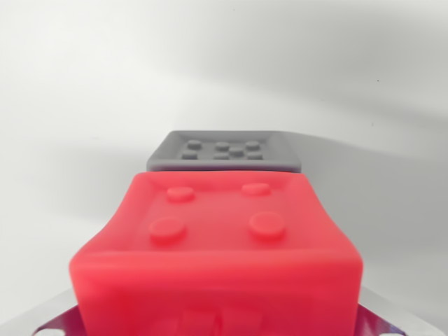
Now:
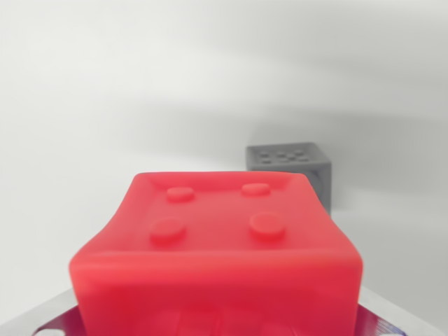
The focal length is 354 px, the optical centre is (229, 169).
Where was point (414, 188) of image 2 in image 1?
[436, 216]
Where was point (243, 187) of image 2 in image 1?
moved
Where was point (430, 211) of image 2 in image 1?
out of view
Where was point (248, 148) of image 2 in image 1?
[172, 133]
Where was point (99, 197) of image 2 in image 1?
out of view
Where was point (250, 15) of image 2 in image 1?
out of view
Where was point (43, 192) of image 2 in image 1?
out of view
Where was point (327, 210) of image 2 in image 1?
hidden
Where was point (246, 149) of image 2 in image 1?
[168, 135]
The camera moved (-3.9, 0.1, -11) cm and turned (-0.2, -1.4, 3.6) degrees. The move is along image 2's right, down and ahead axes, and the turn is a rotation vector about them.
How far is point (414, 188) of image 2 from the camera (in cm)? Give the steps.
Same point in image 1: (436, 216)
Lens distortion: small
Corrected for the turn = (436, 216) rotated by (0.2, 1.4, -3.6) degrees = (450, 202)
Disparity in x = 450 − 414 = 36 px
Pixels from centre = 450 − 229 = 221 px
Depth = (focal length × move right − pixels from centre × move ahead) ÷ disparity = (354 × (-3.9) − 221 × (-11)) ÷ 36 = (-1380.6 − (-2431)) ÷ 36 = 1050.4 ÷ 36 = 29.2 cm
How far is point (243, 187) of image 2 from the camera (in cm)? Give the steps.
Same point in image 1: it moved, so can't triangulate
Depth by eye ≈ 9.8 cm
